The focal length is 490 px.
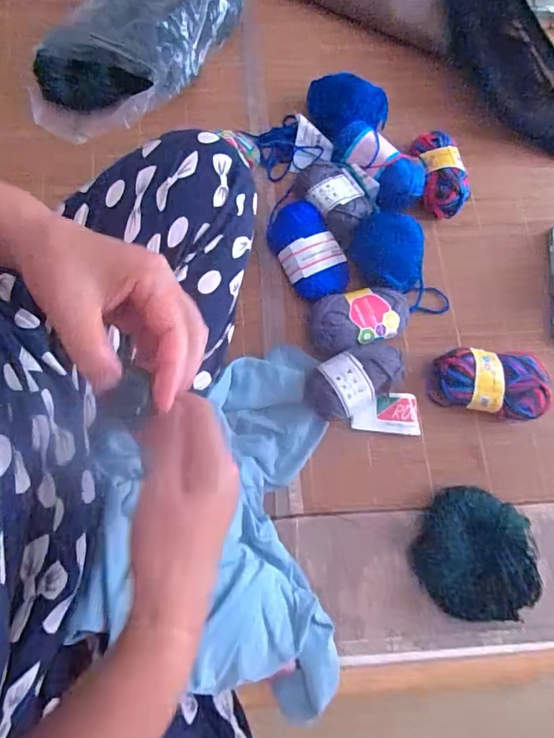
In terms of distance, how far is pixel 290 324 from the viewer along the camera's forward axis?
57.2 cm

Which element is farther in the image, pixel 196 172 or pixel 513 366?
pixel 513 366

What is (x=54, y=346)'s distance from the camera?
40.0 cm

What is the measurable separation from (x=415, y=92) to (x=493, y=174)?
159 millimetres

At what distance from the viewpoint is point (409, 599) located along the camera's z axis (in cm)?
54.2

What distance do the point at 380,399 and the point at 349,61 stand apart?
0.48 metres

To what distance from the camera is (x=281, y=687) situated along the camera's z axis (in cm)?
50.9

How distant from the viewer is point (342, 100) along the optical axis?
573 mm

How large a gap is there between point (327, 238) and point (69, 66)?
0.38 m

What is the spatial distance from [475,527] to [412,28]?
2.155ft

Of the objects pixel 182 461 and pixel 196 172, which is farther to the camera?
pixel 196 172

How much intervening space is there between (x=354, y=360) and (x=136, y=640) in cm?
30.6

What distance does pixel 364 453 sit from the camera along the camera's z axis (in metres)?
0.56

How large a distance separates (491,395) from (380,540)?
0.18m

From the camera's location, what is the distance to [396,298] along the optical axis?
544 millimetres

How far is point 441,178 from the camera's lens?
0.55 m

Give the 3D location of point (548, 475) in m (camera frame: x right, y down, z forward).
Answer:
(0.282, 0.092, 0.574)

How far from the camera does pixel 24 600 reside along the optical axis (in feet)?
1.10

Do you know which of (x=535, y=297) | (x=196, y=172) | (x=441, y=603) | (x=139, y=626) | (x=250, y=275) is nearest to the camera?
(x=139, y=626)

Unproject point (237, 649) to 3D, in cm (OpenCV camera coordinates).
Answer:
(-3.5, 20.8, 46.4)

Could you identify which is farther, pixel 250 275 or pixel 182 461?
pixel 250 275

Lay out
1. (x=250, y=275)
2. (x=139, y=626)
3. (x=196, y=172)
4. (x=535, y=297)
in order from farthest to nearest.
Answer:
1. (x=250, y=275)
2. (x=535, y=297)
3. (x=196, y=172)
4. (x=139, y=626)

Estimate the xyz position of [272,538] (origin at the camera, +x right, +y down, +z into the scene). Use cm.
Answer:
(-0.7, 14.2, 51.6)
